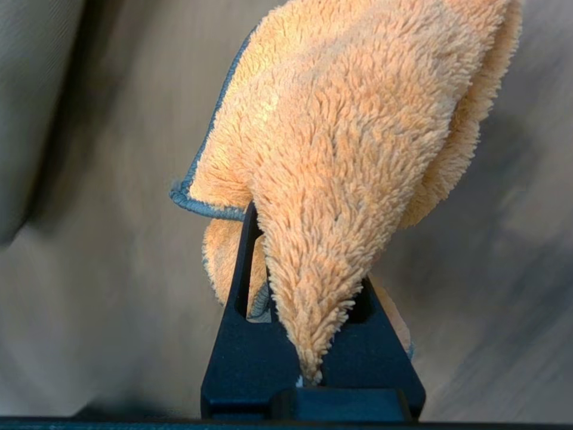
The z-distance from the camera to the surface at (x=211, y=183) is 129 mm.
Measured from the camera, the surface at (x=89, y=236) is 465 mm away.
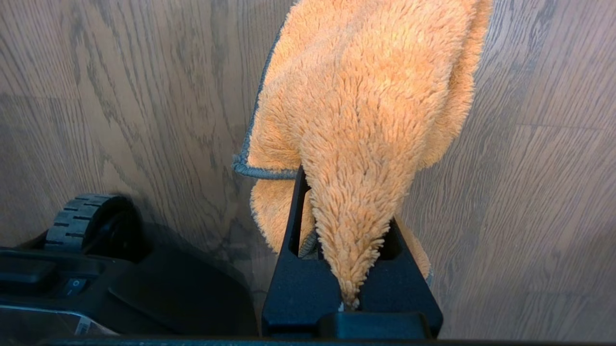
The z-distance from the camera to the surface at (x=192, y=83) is 438 mm.
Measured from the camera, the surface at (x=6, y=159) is 499 mm away.
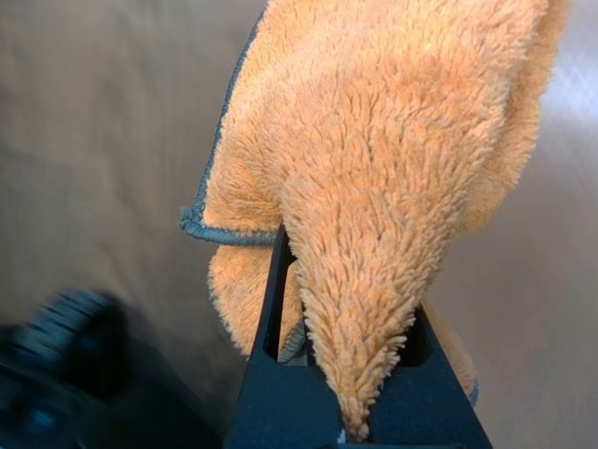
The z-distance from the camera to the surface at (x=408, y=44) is 93 mm.
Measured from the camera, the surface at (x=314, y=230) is 85 mm away.
